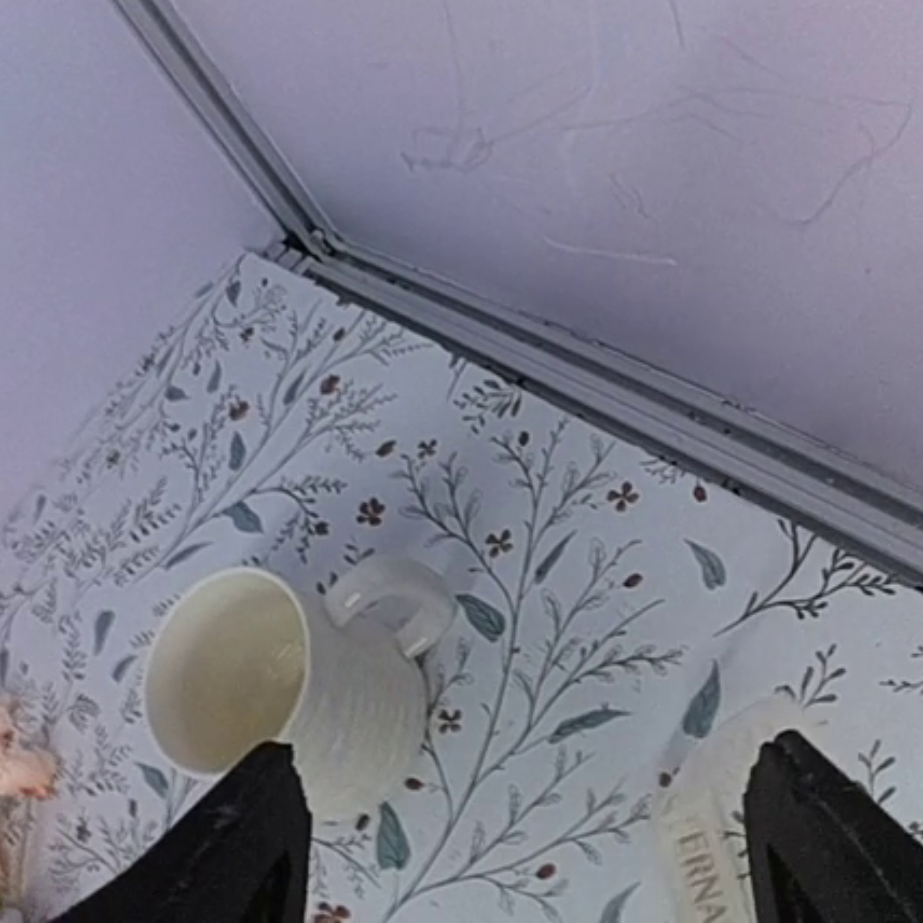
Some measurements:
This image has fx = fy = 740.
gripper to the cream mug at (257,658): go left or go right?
Left, as far as I can tell.
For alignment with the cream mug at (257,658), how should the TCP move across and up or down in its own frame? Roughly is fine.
Go 5 in to the left and 6 in down.
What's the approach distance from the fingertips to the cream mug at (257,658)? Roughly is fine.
7 in more.
